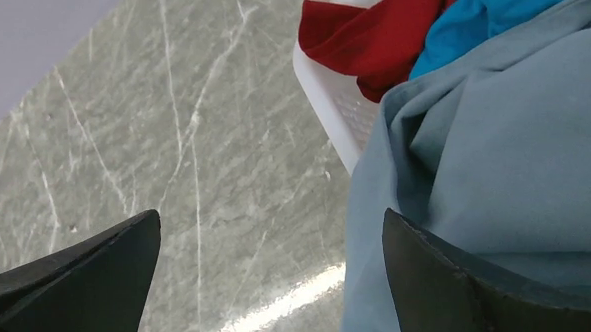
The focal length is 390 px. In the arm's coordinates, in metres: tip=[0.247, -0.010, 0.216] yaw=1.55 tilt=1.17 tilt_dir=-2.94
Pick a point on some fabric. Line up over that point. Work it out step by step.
Fabric: pixel (498, 3)
Where the gripper would land: (347, 237)
Gap right in the image ~ 0.092 m
Gap up in the image ~ 0.130 m
Image right, in the arm's axes = (cos(yaw), sin(yaw)) = (cos(1.55), sin(1.55)) = (0.021, 1.000)
Image up, in the arm's axes = (-sin(yaw), cos(yaw)) = (-1.000, 0.021)
Move = gap right * image right + gap up * image up = 0.092 * (0.021, 1.000) + 0.130 * (-1.000, 0.021) = (-0.128, 0.095) m
New position = tip + move = (0.247, -0.010) + (-0.128, 0.095) = (0.119, 0.085) m
Distance to move = sqrt((-0.128)**2 + 0.095**2) = 0.159 m
Already lined up (within 0.02 m)? 0.159 >= 0.02, so no
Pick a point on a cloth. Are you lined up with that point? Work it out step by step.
Cloth: pixel (373, 44)
Where the gripper would land: (347, 237)
Gap right in the image ~ 0.016 m
Gap up in the image ~ 0.131 m
Image right, in the arm's axes = (cos(yaw), sin(yaw)) = (cos(1.55), sin(1.55)) = (0.021, 1.000)
Image up, in the arm's axes = (-sin(yaw), cos(yaw)) = (-1.000, 0.021)
Move = gap right * image right + gap up * image up = 0.016 * (0.021, 1.000) + 0.131 * (-1.000, 0.021) = (-0.131, 0.019) m
New position = tip + move = (0.247, -0.010) + (-0.131, 0.019) = (0.116, 0.009) m
Distance to move = sqrt((-0.131)**2 + 0.019**2) = 0.132 m
Lined up (within 0.02 m)? 0.132 >= 0.02, so no
